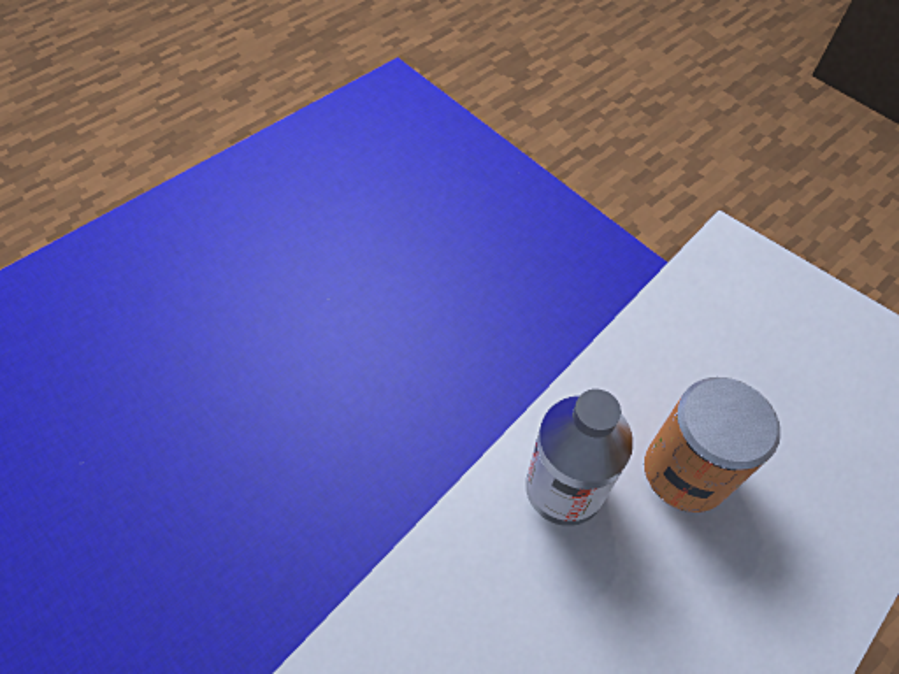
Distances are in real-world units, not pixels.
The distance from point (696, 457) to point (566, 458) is 9.9 centimeters.
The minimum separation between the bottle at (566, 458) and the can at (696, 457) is 3.7 centimeters.
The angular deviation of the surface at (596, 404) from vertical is 90°.
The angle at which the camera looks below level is 58°.
